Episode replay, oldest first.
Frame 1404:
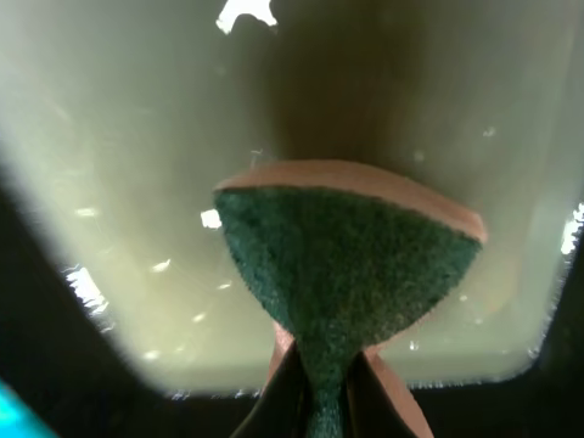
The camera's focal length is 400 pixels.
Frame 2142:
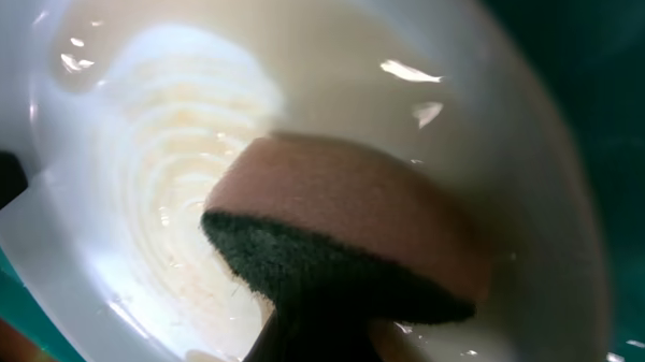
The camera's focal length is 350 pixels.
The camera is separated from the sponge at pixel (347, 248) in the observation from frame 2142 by 0.07 meters.
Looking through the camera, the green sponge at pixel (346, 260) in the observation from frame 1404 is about 0.08 meters away.
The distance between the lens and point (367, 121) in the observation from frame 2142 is 0.08 meters.
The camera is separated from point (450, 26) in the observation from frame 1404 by 0.09 meters.
